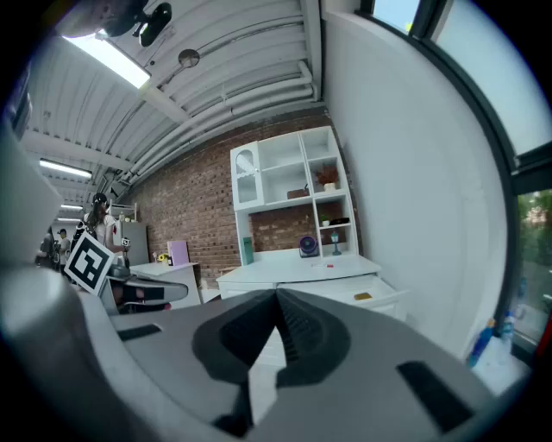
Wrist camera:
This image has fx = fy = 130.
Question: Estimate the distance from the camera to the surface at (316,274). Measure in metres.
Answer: The surface at (316,274) sits about 0.7 m away.

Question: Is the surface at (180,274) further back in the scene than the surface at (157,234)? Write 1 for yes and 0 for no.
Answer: 0

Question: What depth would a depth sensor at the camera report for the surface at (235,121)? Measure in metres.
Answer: 1.4 m from the camera.

